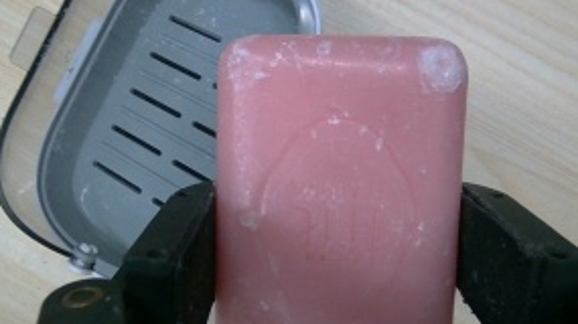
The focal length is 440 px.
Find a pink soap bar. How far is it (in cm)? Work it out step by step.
Pixel: (341, 108)
Edge pixels: (217, 208), (456, 216)
Span in pixels = sqrt((456 - 217)^2 + (216 - 208)^2) = 239 px
Actual span: about 4.8 cm
Distance from the camera = focal length * actual span / span in pixels = 440 * 4.8 / 239 = 8.8 cm
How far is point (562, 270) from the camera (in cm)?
6.8
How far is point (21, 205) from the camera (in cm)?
20.5
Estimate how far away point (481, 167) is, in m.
0.20
